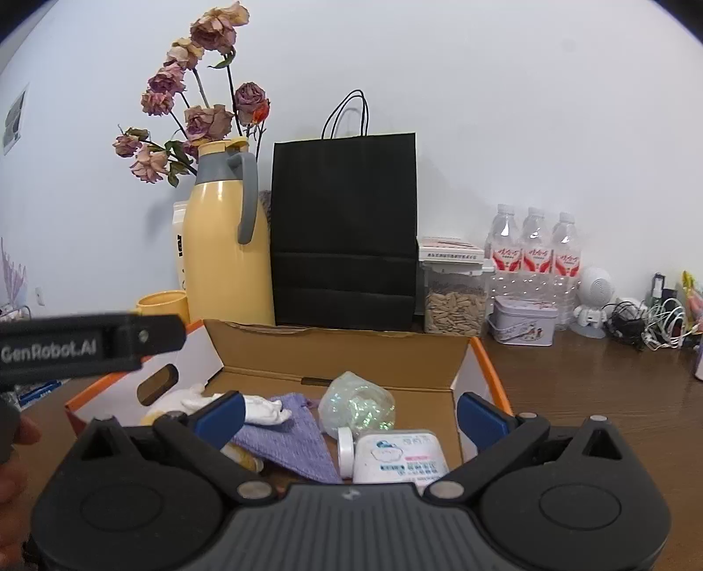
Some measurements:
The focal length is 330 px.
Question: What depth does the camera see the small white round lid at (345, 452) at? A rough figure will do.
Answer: ~22 cm

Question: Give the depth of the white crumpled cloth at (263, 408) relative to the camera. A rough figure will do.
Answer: ~24 cm

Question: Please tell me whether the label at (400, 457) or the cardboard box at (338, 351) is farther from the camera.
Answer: the cardboard box

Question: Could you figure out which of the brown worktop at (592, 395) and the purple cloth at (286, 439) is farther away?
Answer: the brown worktop

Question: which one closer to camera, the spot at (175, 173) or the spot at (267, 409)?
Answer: the spot at (267, 409)

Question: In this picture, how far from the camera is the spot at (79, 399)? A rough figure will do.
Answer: ~19 cm

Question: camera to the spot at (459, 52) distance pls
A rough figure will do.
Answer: ~46 cm

